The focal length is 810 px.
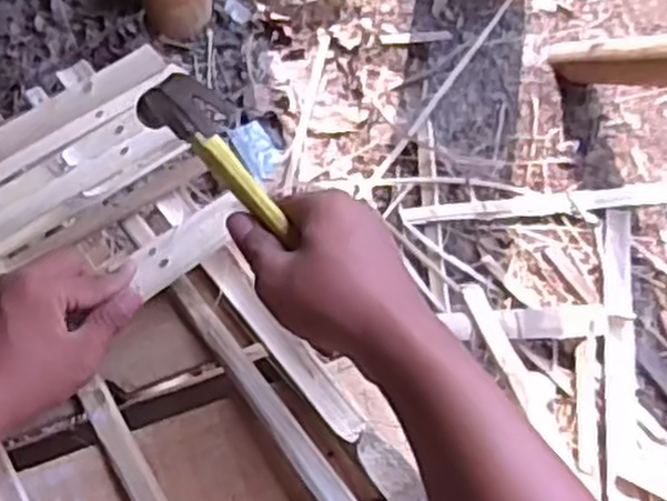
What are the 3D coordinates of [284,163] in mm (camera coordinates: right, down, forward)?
(-67, -112, 1071)

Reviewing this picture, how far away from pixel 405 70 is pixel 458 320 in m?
0.39

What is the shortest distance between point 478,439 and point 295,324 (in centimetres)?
10.4

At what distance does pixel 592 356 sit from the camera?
3.072ft

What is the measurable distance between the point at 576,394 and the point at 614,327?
0.09 m

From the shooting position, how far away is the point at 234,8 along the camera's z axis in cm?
120.1

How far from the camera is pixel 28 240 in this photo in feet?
1.86

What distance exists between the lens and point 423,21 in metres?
1.22

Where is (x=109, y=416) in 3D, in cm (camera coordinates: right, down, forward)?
(-14.4, 10.7, 50.7)

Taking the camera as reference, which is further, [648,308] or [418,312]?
[648,308]

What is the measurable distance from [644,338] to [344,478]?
581 millimetres

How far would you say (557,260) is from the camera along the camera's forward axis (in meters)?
1.02

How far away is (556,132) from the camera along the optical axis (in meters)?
1.14

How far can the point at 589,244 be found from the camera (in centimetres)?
103.6

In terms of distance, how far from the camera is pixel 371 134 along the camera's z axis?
43.60 inches

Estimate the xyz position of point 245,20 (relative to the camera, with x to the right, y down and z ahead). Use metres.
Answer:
(-0.131, -0.334, 1.196)

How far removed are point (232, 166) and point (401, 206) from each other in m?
0.60

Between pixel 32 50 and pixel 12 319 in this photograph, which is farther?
pixel 32 50

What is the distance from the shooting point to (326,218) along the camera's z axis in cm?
43.4

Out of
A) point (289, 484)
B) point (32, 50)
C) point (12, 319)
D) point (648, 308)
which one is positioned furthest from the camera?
point (32, 50)

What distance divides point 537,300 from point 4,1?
2.815 feet

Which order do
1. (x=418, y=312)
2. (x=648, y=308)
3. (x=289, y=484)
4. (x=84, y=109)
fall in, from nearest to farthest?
(x=418, y=312)
(x=289, y=484)
(x=84, y=109)
(x=648, y=308)
